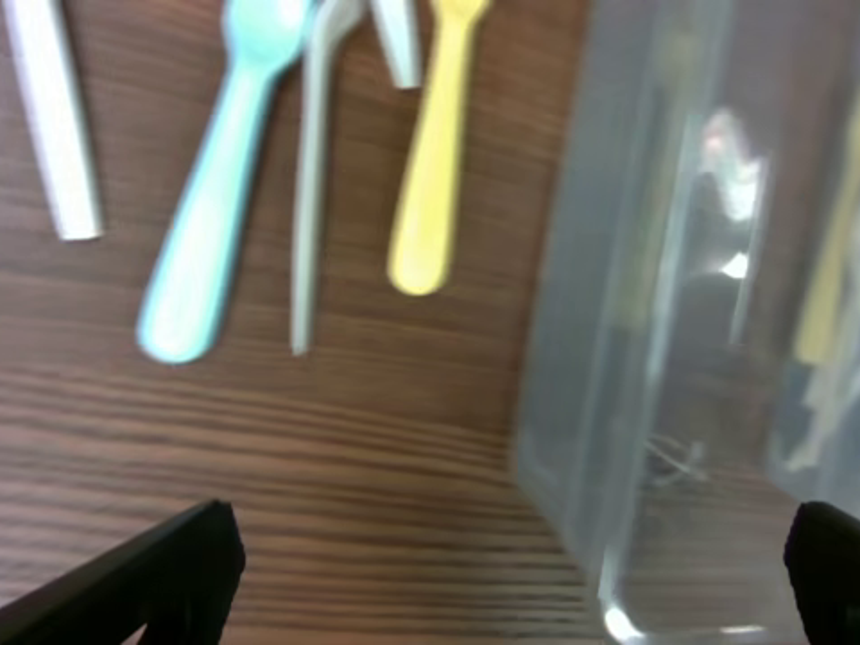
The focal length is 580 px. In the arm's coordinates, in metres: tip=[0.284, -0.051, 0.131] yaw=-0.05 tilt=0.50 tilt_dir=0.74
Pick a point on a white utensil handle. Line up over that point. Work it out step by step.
White utensil handle: at (45, 72)
Where the gripper would land: (381, 370)
Error right in the picture ≈ -0.102 m
Error up in the picture ≈ 0.100 m
Picture right, in the arm's axes = (cos(yaw), sin(yaw)) = (cos(-0.05), sin(-0.05)) = (0.999, -0.050)
Picture up, in the arm's axes = (-sin(yaw), cos(yaw)) = (0.050, 0.999)
Move = error right × picture right + error up × picture up = -0.102 × (0.999, -0.050) + 0.100 × (0.050, 0.999) = (-0.097, 0.105) m
Target = tip + move = (0.284, -0.051) + (-0.097, 0.105) = (0.187, 0.054) m
Length of the move = √((-0.097)² + 0.105²) = 0.143 m
Lined up to begin with (within 0.02 m)? 0.143 ≥ 0.02, so no
